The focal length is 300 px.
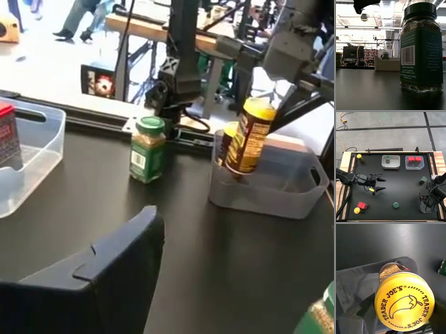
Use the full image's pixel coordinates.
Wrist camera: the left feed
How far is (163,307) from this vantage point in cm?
34.4

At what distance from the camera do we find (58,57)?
3.729 meters

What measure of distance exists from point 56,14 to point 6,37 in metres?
0.653

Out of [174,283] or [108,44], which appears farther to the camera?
[108,44]

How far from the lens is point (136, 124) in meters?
0.481

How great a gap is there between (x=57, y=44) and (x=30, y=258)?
429.4 cm

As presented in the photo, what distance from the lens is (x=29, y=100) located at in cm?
69.8

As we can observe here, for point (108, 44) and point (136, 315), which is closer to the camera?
point (136, 315)

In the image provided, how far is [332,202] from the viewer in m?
0.551

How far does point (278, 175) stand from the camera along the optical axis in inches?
23.64

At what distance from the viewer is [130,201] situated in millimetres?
491

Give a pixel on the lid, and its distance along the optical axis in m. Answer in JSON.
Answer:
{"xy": [257, 113], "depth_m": 0.410}

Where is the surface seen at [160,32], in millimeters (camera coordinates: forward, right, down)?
(1797, -35, -786)

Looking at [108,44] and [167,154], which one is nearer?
[167,154]

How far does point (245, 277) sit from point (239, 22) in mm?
2074

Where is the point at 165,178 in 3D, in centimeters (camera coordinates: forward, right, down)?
(55.3, -0.1, 2.1)

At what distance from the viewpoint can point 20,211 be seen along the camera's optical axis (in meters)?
0.450

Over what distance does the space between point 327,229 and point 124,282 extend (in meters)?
0.506
